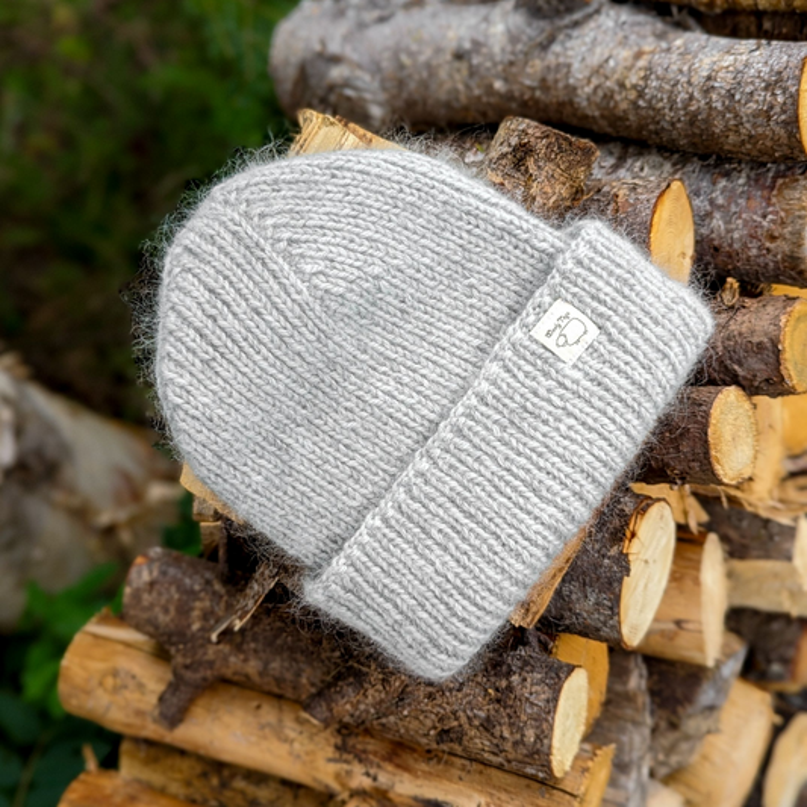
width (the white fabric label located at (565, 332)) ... 2.4 cm
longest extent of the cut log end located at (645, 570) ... 7.2 cm
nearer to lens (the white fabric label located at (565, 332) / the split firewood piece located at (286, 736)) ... the white fabric label
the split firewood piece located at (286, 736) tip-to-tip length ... 27.8 cm
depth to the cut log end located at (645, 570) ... 59.2 cm
